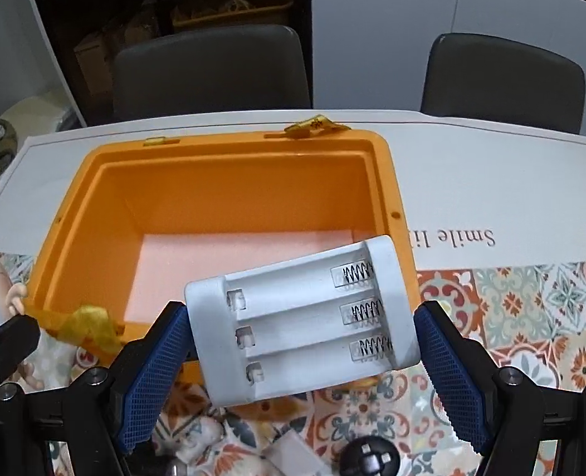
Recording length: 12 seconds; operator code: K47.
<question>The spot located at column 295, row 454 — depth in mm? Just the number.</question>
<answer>256</answer>
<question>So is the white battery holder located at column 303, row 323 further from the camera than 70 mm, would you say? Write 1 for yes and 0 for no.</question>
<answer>1</answer>
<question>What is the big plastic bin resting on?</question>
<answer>The table</answer>
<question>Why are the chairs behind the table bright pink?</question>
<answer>They aren't pink; they're dark.</answer>
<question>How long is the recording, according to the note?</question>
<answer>The recording is 12 seconds long.</answer>
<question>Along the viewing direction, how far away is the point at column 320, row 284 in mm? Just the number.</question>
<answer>119</answer>
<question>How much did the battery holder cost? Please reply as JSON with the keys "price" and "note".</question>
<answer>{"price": null, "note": "The photo can't show what it cost."}</answer>
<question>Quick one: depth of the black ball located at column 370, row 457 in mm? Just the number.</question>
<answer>246</answer>
